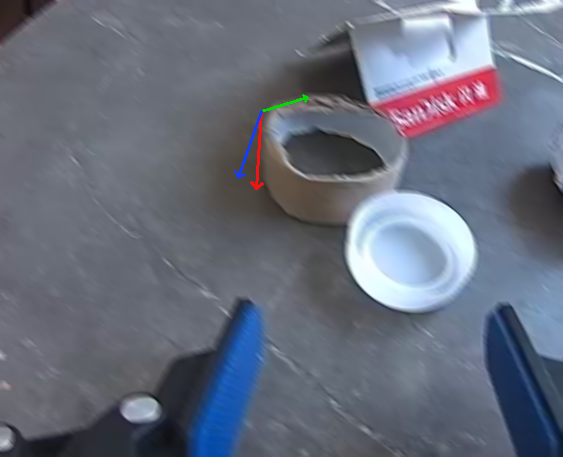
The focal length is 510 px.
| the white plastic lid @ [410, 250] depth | 159 millimetres |
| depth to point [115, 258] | 156 millimetres |
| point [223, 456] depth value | 88 millimetres |
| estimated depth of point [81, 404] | 127 millimetres |
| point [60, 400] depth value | 127 millimetres |
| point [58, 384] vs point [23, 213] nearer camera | point [58, 384] |
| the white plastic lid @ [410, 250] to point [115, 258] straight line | 95 millimetres |
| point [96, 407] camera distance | 127 millimetres |
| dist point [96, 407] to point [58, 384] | 13 millimetres |
